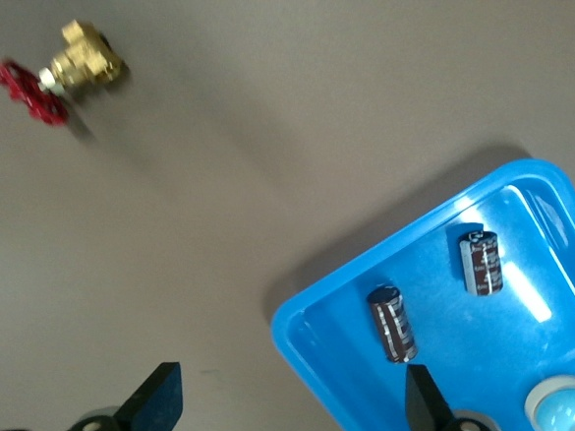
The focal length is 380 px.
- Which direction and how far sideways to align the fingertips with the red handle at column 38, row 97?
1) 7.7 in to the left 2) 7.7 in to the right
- 1
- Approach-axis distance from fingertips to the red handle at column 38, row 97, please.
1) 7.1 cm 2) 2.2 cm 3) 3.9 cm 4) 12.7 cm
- 4
